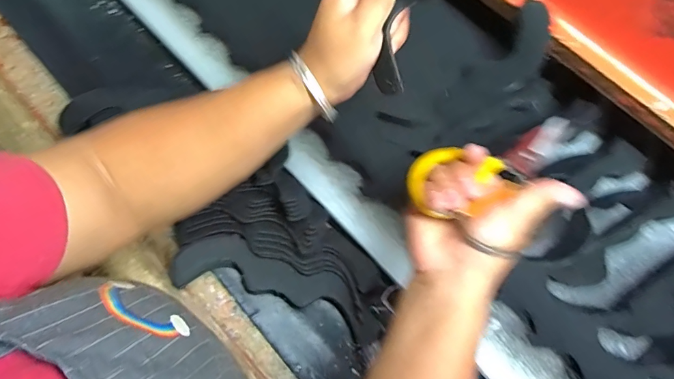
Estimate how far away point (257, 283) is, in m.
0.42
